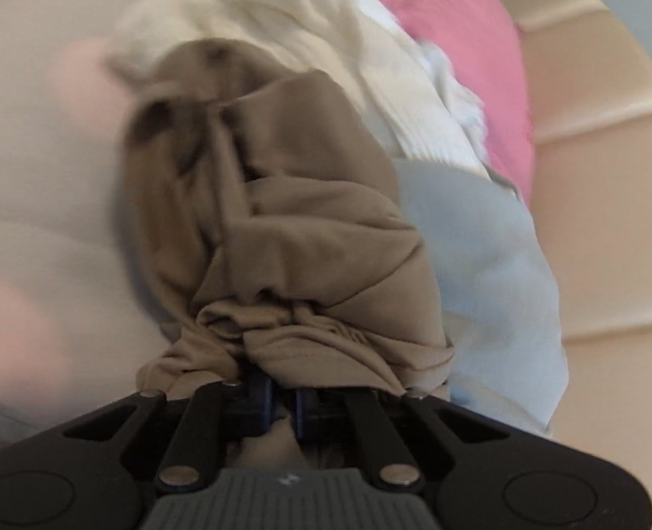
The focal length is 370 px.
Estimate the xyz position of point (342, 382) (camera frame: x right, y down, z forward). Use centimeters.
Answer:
(0.5, 3.0, 9.2)

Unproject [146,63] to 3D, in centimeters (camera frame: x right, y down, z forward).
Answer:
(-8.4, -9.9, 14.6)

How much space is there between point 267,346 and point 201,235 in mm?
41

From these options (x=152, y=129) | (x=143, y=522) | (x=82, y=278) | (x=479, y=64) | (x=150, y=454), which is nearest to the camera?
(x=143, y=522)

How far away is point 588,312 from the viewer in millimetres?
587

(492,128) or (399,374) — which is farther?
(492,128)

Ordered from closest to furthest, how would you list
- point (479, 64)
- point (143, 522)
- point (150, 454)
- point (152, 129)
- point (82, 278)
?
point (143, 522)
point (150, 454)
point (152, 129)
point (82, 278)
point (479, 64)

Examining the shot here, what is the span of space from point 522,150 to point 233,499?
675 mm

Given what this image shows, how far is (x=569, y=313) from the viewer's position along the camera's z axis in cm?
61.6

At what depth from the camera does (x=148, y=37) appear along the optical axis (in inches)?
5.64

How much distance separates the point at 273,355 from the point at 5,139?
14.2 cm

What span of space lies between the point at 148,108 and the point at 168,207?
3.4cm

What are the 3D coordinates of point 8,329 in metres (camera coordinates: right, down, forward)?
(-0.115, 0.023, 0.098)

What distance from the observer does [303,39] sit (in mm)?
163

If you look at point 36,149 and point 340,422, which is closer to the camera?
point 340,422

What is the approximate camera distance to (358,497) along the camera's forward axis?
5.0 cm

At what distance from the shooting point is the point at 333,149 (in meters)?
0.108

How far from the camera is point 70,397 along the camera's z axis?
11.1cm

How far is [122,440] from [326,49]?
0.596 ft

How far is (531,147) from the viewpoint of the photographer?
1.911 ft

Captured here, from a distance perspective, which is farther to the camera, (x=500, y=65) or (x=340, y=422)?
(x=500, y=65)

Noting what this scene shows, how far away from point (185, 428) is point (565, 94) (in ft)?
3.466

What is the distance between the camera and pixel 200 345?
10.5cm
